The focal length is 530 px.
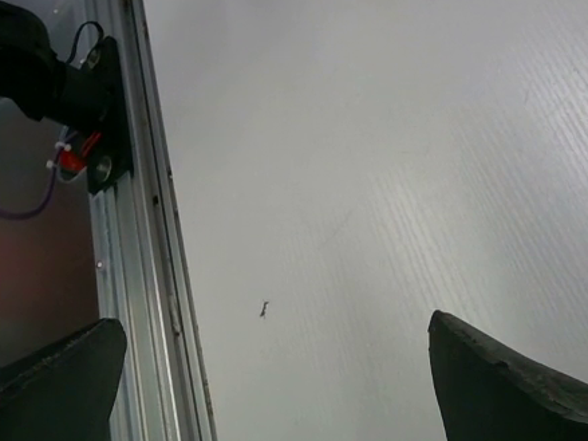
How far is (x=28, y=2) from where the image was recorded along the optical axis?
78.8cm

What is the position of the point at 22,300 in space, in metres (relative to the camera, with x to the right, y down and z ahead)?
(-0.331, 0.098, 0.635)

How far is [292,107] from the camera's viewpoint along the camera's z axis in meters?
0.417

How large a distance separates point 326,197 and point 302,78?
106 millimetres

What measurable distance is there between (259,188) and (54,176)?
35.9cm

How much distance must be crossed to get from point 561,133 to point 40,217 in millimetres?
595

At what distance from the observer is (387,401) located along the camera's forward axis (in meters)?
0.300

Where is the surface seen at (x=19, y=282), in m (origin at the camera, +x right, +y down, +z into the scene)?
(-0.343, 0.077, 0.654)

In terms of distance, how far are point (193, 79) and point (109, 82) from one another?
0.145m

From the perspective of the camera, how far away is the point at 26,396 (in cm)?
9.3

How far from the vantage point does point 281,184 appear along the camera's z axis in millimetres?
403

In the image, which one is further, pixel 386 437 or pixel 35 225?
pixel 35 225

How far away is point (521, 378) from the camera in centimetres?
9.3

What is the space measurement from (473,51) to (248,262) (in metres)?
0.210

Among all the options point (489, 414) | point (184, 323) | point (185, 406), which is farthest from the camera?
point (184, 323)

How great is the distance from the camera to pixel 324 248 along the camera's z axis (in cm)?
36.0

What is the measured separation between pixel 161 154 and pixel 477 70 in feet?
1.025

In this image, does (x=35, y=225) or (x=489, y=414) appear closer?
(x=489, y=414)

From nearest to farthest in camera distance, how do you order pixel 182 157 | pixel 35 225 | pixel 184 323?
pixel 184 323
pixel 182 157
pixel 35 225

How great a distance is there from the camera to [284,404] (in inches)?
13.63

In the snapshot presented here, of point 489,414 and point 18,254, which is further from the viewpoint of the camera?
point 18,254

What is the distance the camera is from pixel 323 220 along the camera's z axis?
36.7 centimetres

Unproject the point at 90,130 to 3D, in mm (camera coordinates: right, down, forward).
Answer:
(-225, -99, 592)
